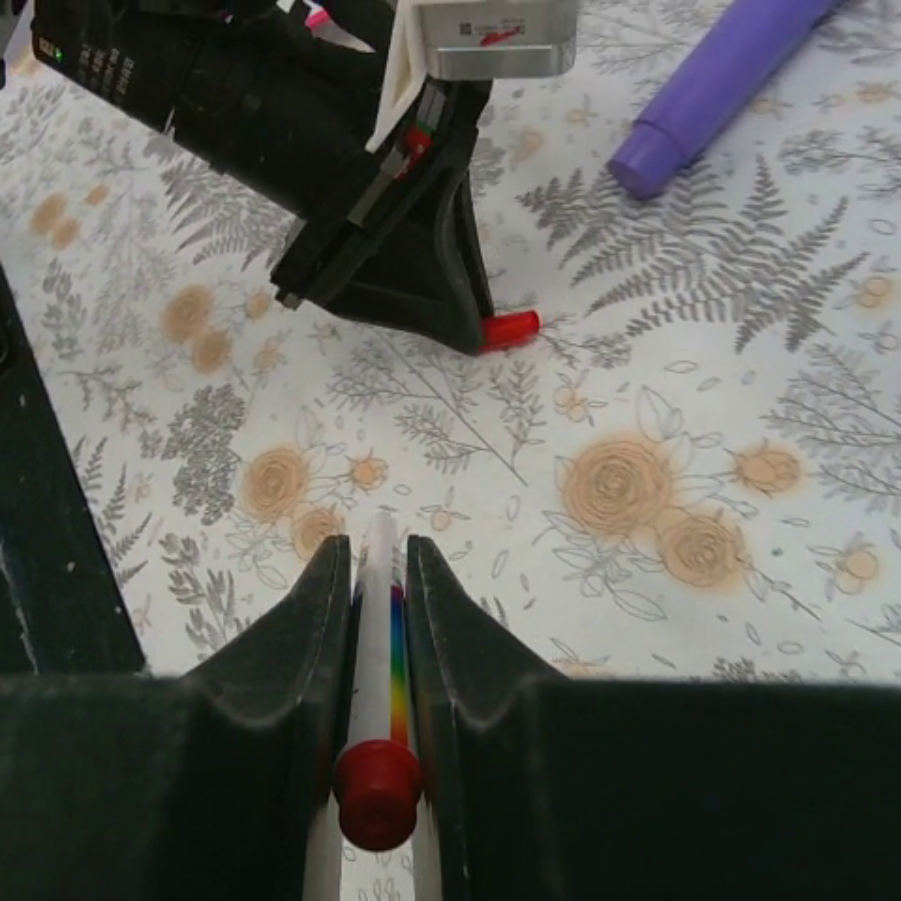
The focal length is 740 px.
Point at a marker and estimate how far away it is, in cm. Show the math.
Location: (757, 36)
Edges: (689, 54), (743, 104)
Span in pixels = √((743 − 689)² + (104 − 54)²) = 74 px
True span ≈ 3.2 cm
Distance from the camera = focal length × true span / span in pixels = 740 × 3.2 / 74 = 32.0 cm
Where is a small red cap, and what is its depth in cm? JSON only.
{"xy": [378, 774], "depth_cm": 8.1}
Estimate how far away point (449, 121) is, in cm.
23.6
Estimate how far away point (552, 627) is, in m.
0.290
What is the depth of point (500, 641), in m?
0.095
